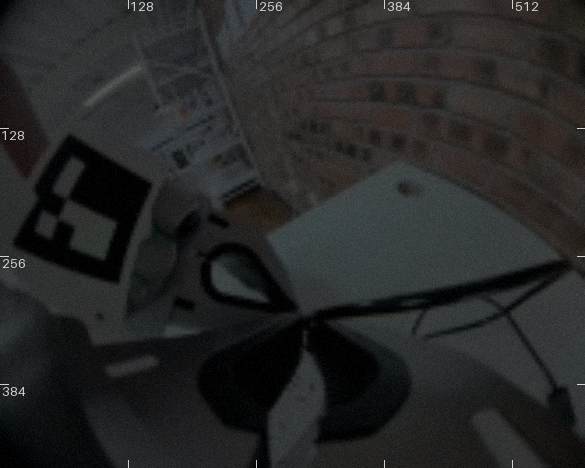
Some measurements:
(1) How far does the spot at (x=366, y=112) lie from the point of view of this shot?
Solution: About 34.3 cm.
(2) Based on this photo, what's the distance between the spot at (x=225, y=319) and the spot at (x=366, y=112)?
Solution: About 50.1 cm.
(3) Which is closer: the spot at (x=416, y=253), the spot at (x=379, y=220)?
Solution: The spot at (x=416, y=253).
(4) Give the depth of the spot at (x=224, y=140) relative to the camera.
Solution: About 165.9 cm.
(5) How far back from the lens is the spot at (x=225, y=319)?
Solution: About 11.0 cm.
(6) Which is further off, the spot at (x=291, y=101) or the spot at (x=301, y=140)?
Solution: The spot at (x=301, y=140).
